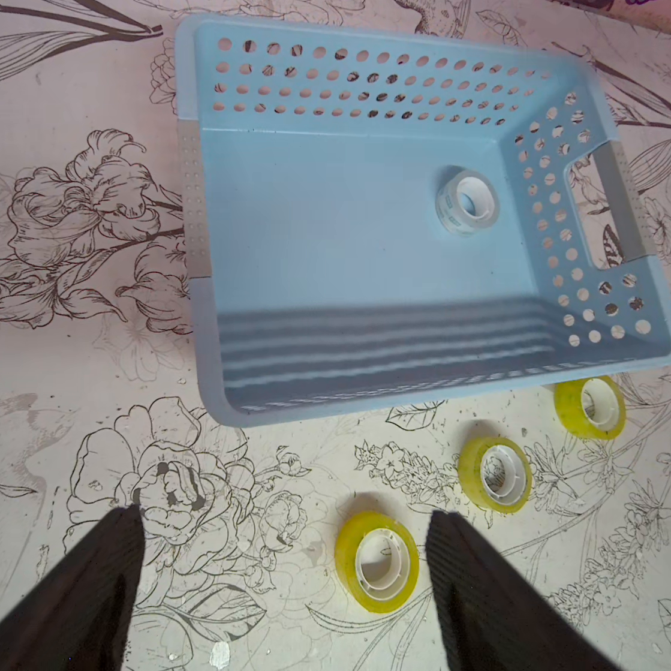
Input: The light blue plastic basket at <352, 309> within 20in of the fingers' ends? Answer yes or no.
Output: yes
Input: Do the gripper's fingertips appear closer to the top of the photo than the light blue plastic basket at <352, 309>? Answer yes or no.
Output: No.
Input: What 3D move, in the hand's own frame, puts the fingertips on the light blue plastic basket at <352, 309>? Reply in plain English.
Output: You'd move 1.8in to the right, 1.8in down and 7.6in forward.
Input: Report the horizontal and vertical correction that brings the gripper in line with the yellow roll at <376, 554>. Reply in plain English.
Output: Shift it 2.2in to the right and 6.3in down.
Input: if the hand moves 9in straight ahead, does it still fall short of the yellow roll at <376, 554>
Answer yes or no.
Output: no
